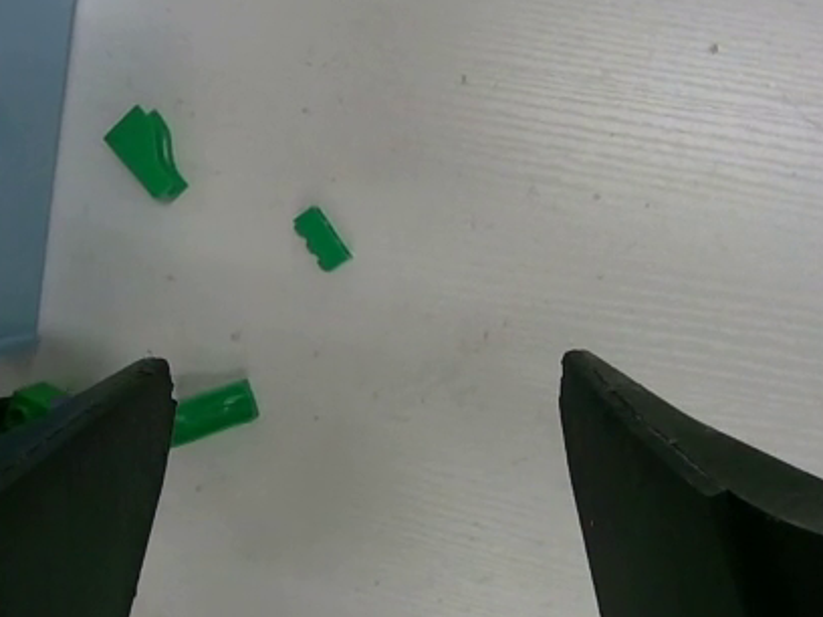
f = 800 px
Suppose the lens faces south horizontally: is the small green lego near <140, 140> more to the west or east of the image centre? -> East
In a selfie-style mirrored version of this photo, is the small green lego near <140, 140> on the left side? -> No
